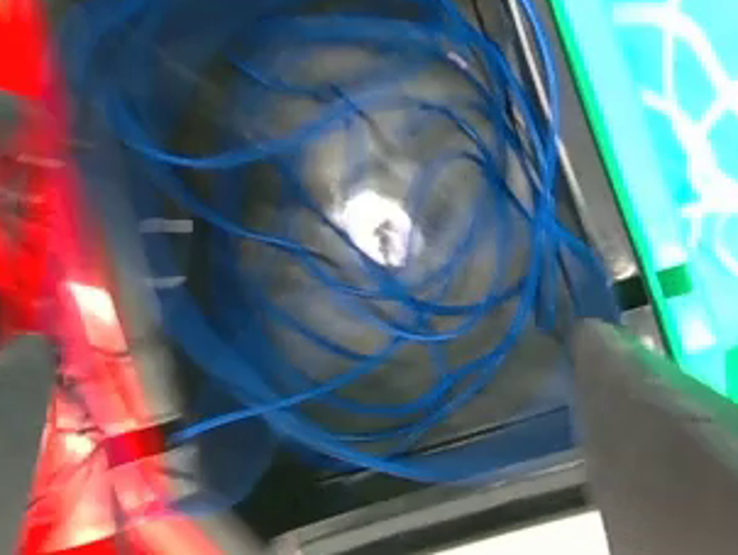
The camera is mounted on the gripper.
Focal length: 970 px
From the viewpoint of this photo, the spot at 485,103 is 11.7 inches away.
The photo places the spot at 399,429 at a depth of 11.9 inches.
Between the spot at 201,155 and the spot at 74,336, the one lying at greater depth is the spot at 201,155.
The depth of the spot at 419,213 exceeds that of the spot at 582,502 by 1.7 inches.
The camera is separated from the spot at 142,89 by 9.7 inches.
